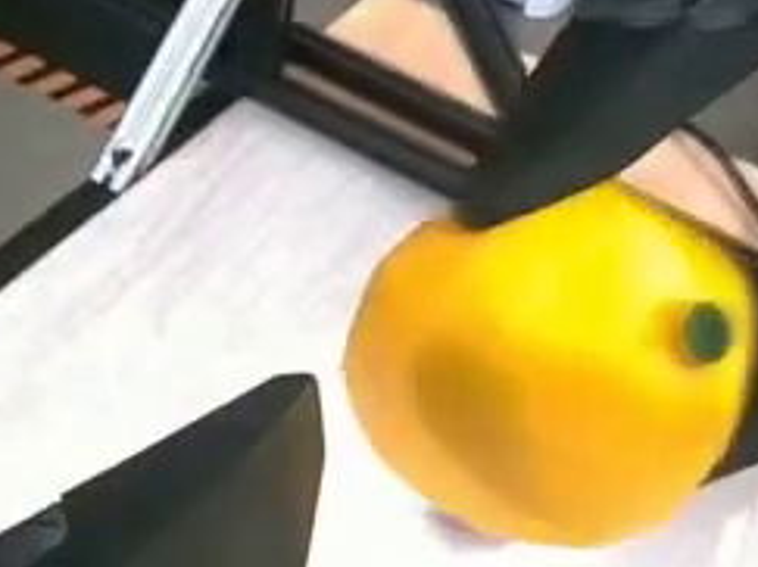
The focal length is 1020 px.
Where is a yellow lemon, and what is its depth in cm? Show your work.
Position in the image: (553, 341)
Edges: (382, 266), (721, 453)
Apparent size = √((721 - 382)² + (453 - 266)²) = 387 px
True size ≈ 4.3 cm
Depth = focal length · true size / apparent size = 1020 · 4.3 / 387 = 11.3 cm
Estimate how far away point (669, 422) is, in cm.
10.6
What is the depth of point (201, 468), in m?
0.079
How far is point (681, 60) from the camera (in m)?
0.118
